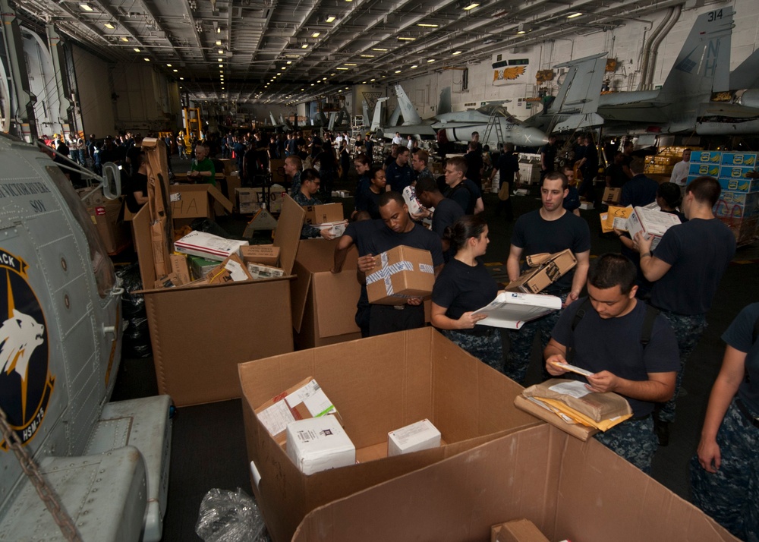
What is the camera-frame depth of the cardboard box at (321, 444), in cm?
164.9
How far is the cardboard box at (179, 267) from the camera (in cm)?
396.7
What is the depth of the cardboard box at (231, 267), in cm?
377.3
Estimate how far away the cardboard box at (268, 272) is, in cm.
388.3
